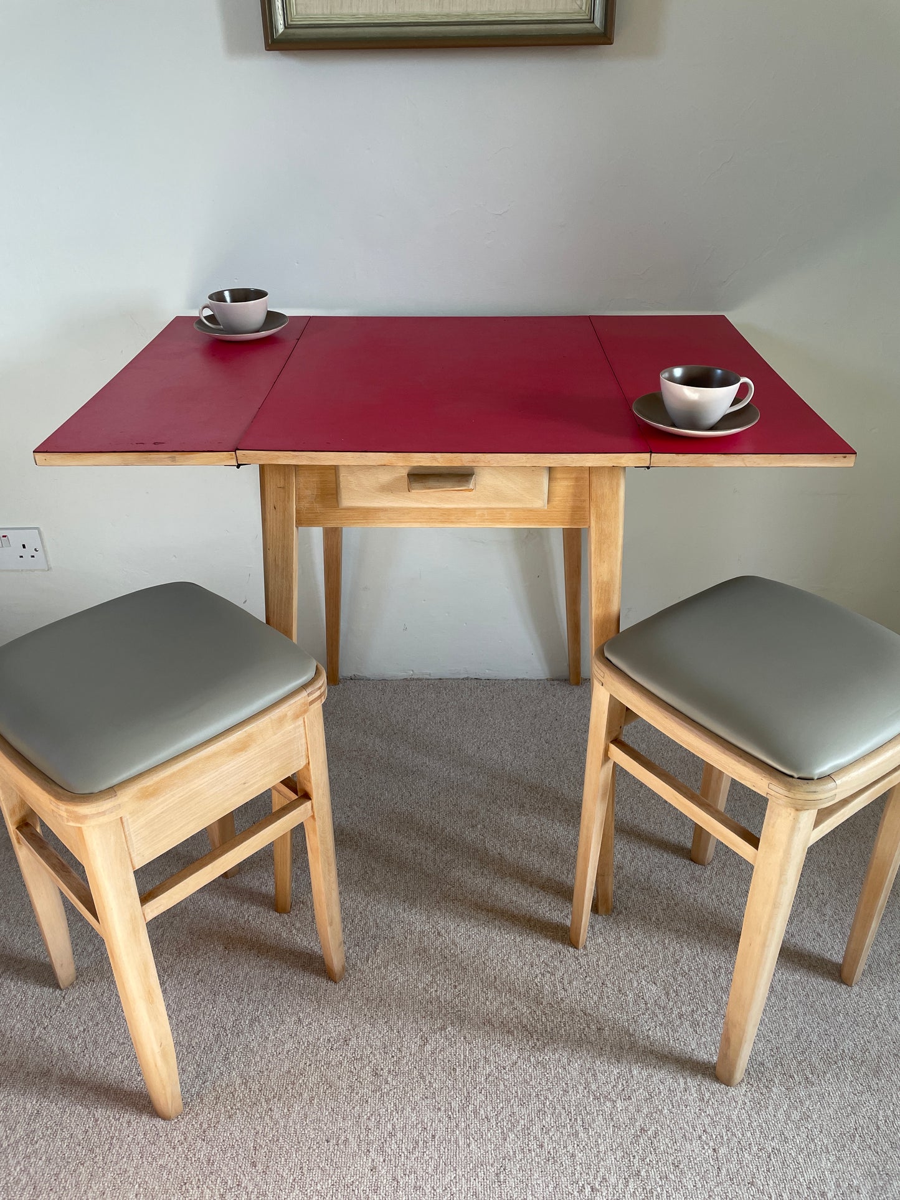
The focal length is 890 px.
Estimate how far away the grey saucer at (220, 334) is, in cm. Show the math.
Endpoints: (193, 325), (285, 325)
Real span ≈ 15.7 cm
Span in the image = 285 - 193 = 92 px
Depth = focal length * real span / span in the image = 890 * 15.7 / 92 = 151.9 cm
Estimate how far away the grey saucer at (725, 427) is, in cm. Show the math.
Endpoints: (632, 408), (755, 424)
Real span ≈ 16.4 cm
Span in the image = sqrt((755 - 632)^2 + (424 - 408)^2) = 124 px
Depth = focal length * real span / span in the image = 890 * 16.4 / 124 = 117.7 cm
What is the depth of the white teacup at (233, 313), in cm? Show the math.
Endpoints: (206, 306), (267, 306)
Real span ≈ 10.2 cm
Span in the image = 267 - 206 = 61 px
Depth = focal length * real span / span in the image = 890 * 10.2 / 61 = 148.8 cm
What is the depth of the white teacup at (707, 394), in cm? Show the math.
Endpoints: (660, 392), (754, 392)
Real span ≈ 11.9 cm
Span in the image = 754 - 660 = 94 px
Depth = focal length * real span / span in the image = 890 * 11.9 / 94 = 112.7 cm
